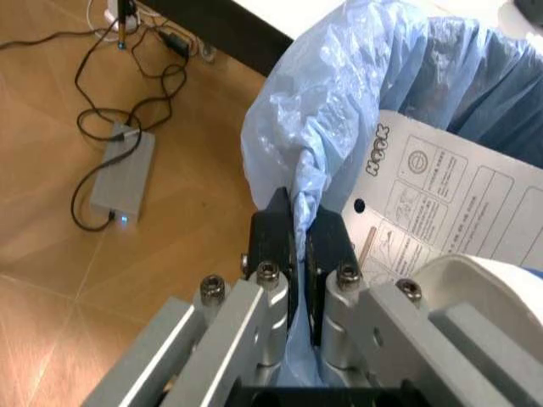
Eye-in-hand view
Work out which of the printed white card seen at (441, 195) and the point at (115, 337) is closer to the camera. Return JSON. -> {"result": "printed white card seen at (441, 195)"}
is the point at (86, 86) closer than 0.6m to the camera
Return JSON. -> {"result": false}
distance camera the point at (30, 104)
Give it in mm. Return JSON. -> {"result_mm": 907}
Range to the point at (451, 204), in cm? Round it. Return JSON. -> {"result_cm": 16}
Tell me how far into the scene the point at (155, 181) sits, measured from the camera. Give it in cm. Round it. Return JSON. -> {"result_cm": 98}
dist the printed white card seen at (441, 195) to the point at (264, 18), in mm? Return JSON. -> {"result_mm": 150}
